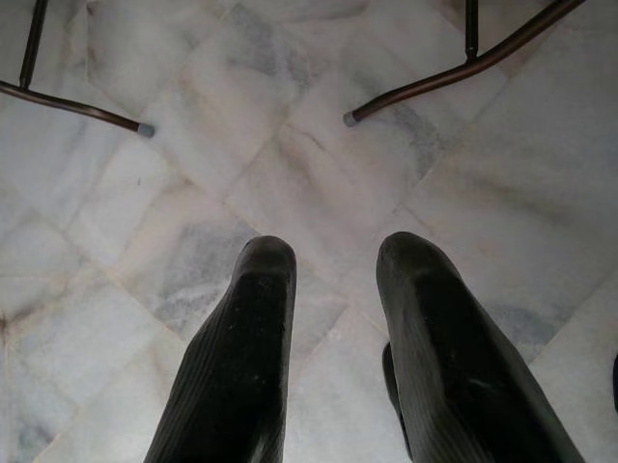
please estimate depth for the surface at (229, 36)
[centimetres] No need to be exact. About 85 centimetres.
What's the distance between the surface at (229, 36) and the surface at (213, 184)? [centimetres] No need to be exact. About 34 centimetres.
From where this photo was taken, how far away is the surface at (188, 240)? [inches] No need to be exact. About 30 inches.
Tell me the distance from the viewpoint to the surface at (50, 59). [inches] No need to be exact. About 36 inches.
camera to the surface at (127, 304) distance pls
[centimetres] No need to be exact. About 77 centimetres.
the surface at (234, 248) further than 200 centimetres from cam No.
